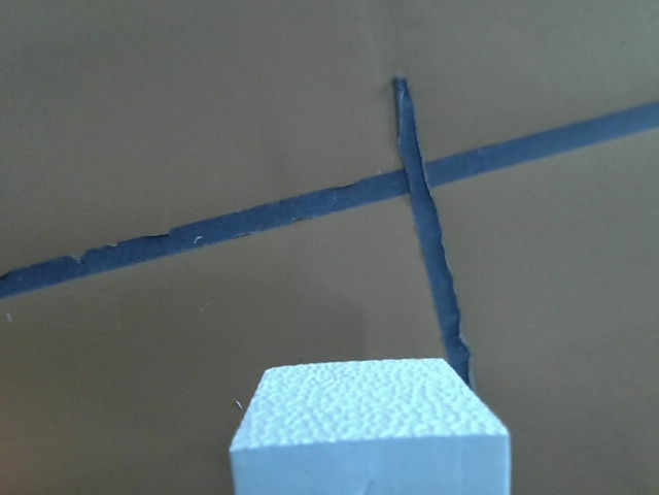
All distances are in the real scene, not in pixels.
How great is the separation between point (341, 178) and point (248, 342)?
0.073 m

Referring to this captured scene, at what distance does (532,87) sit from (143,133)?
149 millimetres

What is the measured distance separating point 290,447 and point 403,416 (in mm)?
29

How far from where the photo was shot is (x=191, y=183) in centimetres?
18.2

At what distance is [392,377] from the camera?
13.8 cm

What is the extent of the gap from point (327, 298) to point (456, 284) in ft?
0.167

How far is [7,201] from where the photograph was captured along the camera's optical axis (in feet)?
0.591

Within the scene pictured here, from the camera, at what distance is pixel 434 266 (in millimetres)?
187

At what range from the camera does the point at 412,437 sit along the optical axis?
10.2 cm

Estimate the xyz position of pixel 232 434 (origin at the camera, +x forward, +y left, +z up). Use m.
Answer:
(0.189, 0.039, -0.072)

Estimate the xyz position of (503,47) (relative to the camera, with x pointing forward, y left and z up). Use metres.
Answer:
(0.182, -0.066, 0.077)

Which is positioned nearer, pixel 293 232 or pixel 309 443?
pixel 309 443

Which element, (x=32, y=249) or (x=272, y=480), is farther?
(x=32, y=249)

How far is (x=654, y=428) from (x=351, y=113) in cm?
17.7

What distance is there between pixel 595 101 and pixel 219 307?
6.52 inches

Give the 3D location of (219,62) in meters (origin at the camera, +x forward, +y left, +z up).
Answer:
(0.179, 0.041, 0.070)

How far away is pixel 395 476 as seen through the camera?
0.101 meters

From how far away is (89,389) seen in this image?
0.610 feet

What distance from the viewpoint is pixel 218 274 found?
7.27 inches

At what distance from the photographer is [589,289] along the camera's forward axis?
7.47 inches
